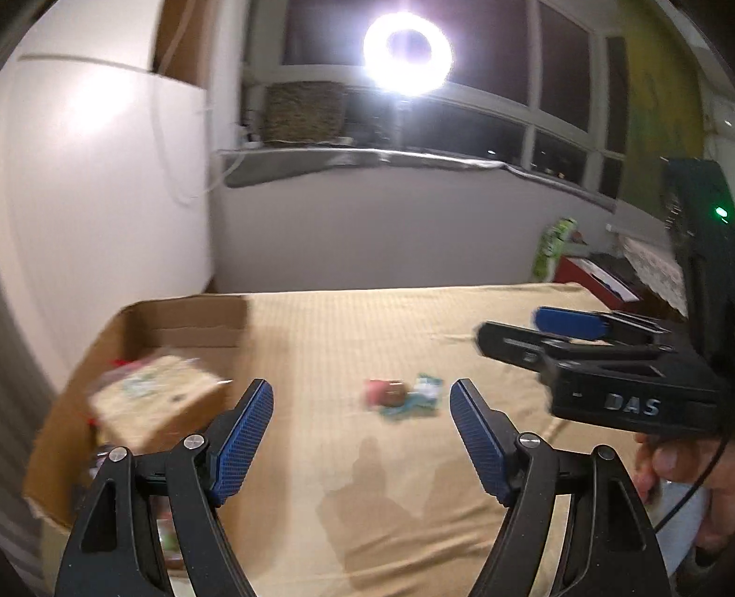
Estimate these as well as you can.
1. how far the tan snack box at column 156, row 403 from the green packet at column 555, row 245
About 43.6 in
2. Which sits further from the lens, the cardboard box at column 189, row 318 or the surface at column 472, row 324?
The surface at column 472, row 324
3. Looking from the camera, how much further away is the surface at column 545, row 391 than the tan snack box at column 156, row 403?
About 4.0 in
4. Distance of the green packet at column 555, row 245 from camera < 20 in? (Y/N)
N
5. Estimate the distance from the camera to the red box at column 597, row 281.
About 26.9 in
